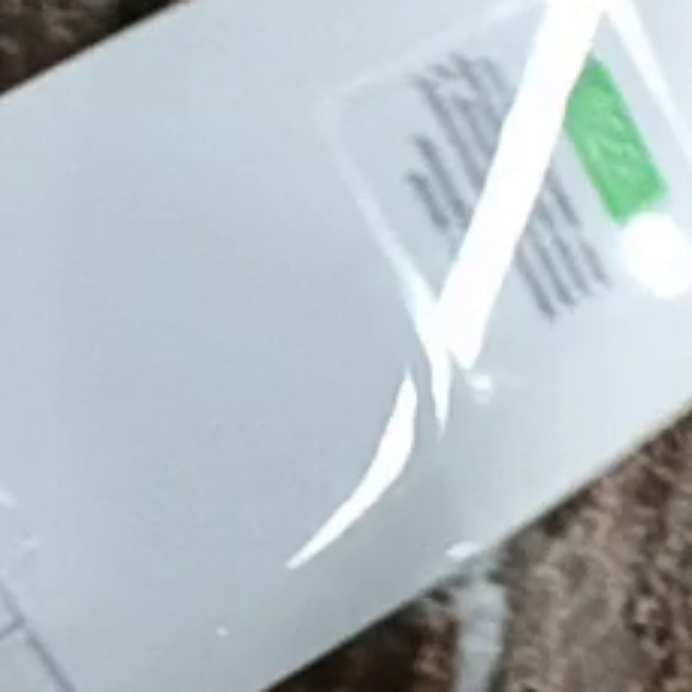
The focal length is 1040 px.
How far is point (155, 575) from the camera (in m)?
0.083
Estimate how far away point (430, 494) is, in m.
0.088
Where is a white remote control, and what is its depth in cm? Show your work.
Location: (273, 291)
Edge pixels: (83, 58), (402, 607)
Size in the image = sqrt((402 - 83)**2 + (607 - 58)**2) = 635 px
True size ~ 5.4 cm
Depth = focal length * true size / size in the image = 1040 * 5.4 / 635 = 8.8 cm
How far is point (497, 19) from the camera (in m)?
0.089
